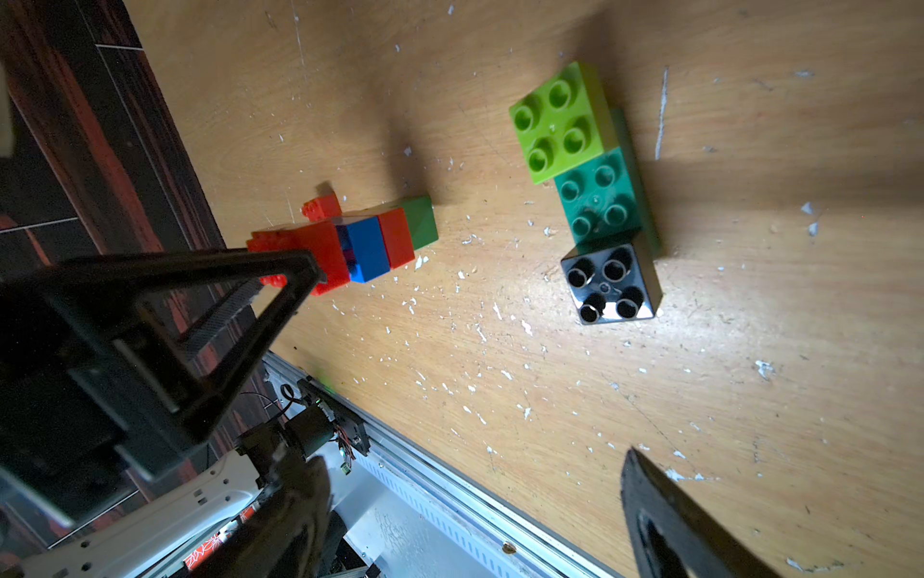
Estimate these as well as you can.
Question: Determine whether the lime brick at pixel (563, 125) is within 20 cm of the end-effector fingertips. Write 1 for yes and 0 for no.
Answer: 1

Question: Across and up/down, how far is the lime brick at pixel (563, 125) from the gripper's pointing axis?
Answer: right: 3.5 cm, up: 8.4 cm

